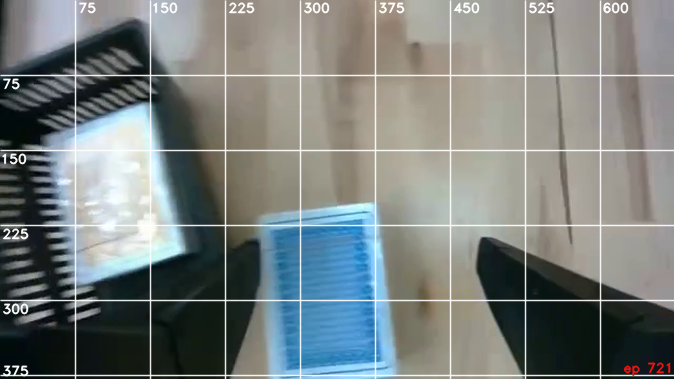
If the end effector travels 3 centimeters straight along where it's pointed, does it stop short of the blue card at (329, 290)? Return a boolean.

True

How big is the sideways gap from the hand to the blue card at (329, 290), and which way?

Left 1.6 centimeters

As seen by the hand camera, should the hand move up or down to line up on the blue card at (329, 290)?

Down

